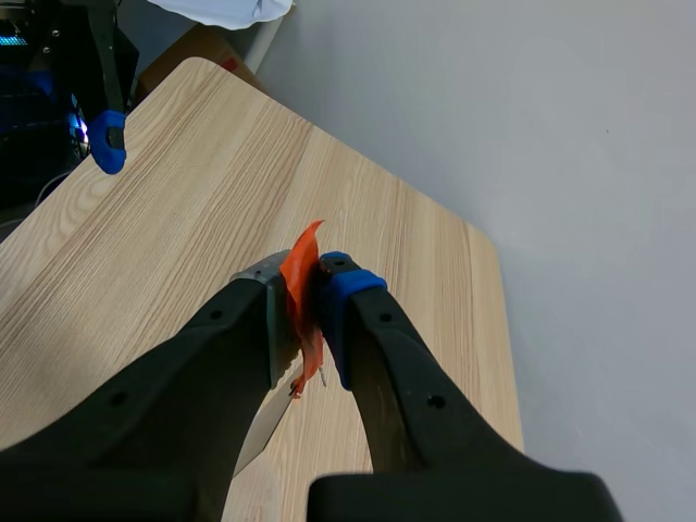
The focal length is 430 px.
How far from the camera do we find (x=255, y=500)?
33.9 cm

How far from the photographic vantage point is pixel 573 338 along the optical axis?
75.3cm

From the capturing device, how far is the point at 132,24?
1035 millimetres

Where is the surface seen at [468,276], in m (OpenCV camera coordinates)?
(0.182, 0.030, 0.682)

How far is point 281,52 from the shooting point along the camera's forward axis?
0.943 m

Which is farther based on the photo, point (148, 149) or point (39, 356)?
point (148, 149)

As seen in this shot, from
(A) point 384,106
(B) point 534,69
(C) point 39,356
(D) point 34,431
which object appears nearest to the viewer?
(D) point 34,431

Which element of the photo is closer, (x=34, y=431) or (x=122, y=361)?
(x=34, y=431)

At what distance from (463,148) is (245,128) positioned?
389mm

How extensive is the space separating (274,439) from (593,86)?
0.632m

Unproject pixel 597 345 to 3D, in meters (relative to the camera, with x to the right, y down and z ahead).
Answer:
(0.421, 0.151, 0.730)

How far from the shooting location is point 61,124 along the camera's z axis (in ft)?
3.191

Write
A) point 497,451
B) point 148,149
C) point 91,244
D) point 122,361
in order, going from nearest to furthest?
1. point 497,451
2. point 122,361
3. point 91,244
4. point 148,149

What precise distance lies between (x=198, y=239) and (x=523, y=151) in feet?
1.756

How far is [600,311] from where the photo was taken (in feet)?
2.329

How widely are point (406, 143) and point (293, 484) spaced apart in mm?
643

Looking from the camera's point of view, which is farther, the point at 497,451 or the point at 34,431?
the point at 34,431

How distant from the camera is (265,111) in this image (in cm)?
62.8

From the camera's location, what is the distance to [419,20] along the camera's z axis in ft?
2.396

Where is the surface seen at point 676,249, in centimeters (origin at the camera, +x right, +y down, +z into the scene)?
(47.4, -1.3, 61.7)

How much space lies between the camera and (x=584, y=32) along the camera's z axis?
0.596m

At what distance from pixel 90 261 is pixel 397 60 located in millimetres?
632

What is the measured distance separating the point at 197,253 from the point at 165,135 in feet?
0.545
